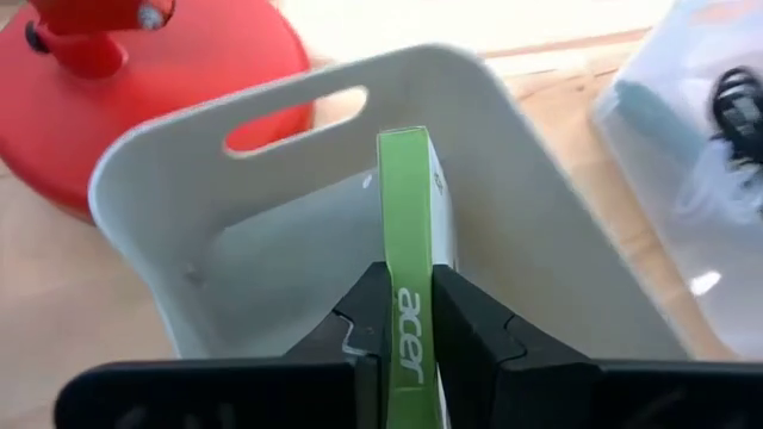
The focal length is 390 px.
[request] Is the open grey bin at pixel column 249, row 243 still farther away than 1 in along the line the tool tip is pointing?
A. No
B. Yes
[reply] B.
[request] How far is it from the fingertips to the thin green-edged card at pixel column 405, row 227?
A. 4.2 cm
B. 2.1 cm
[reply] B.
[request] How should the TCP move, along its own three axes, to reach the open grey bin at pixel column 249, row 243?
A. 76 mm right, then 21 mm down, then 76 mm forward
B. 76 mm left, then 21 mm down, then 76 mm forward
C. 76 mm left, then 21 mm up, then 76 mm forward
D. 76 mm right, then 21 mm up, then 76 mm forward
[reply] B.
